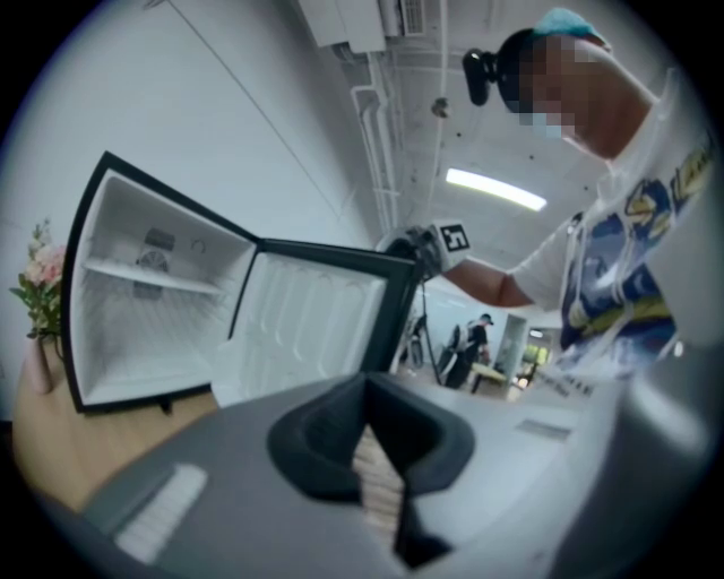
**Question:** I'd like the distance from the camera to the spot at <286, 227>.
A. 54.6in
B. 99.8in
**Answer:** A. 54.6in

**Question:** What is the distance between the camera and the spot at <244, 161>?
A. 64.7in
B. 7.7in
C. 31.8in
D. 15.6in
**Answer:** C. 31.8in

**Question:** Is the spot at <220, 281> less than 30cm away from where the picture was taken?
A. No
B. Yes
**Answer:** A. No

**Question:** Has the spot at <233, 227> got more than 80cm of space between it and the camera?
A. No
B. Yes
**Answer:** A. No

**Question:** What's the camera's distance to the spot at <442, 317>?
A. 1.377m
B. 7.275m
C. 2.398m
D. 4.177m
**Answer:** D. 4.177m

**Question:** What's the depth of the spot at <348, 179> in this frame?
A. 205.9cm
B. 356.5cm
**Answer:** A. 205.9cm

